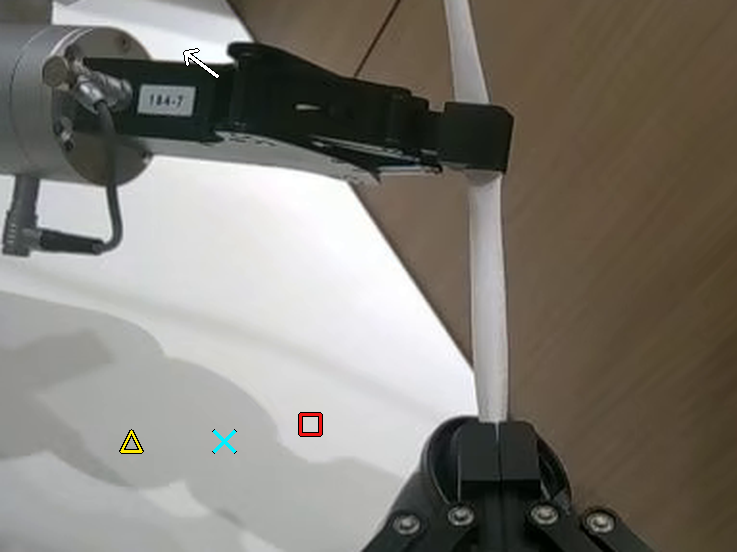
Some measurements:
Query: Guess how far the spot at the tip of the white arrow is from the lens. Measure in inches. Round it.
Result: 31 in
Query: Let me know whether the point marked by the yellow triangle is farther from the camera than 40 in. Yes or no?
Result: no
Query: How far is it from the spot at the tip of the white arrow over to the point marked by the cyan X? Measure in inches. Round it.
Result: 18 in
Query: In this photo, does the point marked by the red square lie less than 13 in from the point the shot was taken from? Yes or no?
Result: no
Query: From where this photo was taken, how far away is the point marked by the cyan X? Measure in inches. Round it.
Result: 18 in
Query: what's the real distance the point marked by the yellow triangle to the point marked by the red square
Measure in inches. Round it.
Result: 4 in
